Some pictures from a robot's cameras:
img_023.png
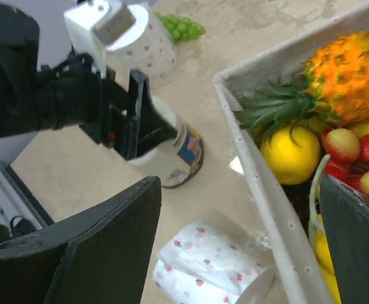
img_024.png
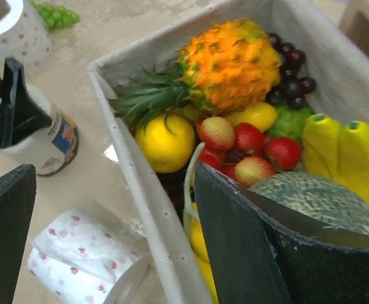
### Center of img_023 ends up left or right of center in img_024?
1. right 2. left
2

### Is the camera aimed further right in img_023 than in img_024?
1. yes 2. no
2

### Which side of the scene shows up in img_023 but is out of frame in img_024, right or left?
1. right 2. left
2

